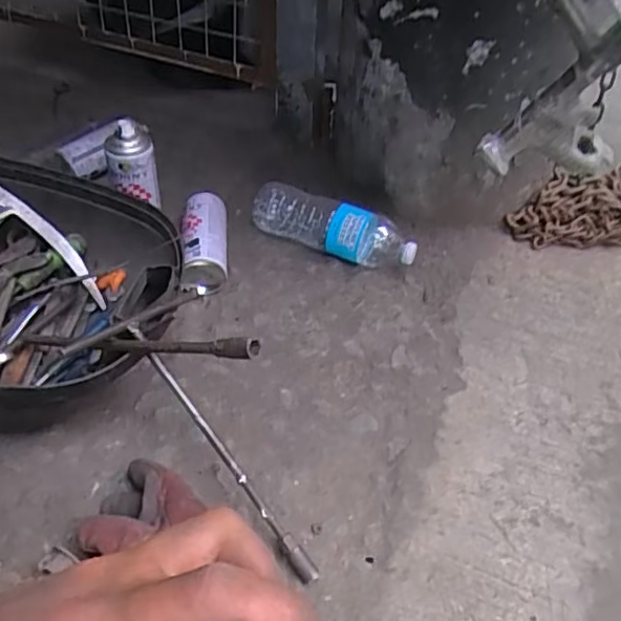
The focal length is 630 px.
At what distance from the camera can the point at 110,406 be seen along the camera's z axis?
2.478 ft

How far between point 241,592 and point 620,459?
0.673 m

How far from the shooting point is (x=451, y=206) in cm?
98.3

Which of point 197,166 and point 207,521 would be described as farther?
point 197,166

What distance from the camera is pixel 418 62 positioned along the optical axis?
85.3 cm

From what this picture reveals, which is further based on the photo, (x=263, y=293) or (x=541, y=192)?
(x=541, y=192)

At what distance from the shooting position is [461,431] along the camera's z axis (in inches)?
29.15

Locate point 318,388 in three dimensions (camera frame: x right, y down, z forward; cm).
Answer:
(1.0, 9.7, 78.6)

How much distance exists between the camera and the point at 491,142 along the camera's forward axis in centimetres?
64.6

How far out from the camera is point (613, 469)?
0.719 metres

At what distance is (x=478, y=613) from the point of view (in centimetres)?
59.5

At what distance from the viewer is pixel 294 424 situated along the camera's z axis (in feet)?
2.459

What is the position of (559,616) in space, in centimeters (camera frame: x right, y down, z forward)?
(23.4, 28.7, 59.3)

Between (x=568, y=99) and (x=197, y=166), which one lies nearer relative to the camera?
(x=568, y=99)

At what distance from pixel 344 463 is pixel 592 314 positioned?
1.425ft

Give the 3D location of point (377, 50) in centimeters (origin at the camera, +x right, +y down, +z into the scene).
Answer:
(9.3, -36.3, 88.5)

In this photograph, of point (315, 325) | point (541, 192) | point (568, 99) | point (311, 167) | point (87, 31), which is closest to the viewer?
point (568, 99)

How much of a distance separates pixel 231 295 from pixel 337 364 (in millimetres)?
196

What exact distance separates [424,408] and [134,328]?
35.4cm

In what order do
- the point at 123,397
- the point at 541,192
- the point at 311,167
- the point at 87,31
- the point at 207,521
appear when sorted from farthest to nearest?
the point at 87,31
the point at 311,167
the point at 541,192
the point at 123,397
the point at 207,521

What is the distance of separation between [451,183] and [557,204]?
0.192m

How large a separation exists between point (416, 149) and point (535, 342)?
0.333 m

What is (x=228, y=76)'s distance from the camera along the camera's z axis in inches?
48.74
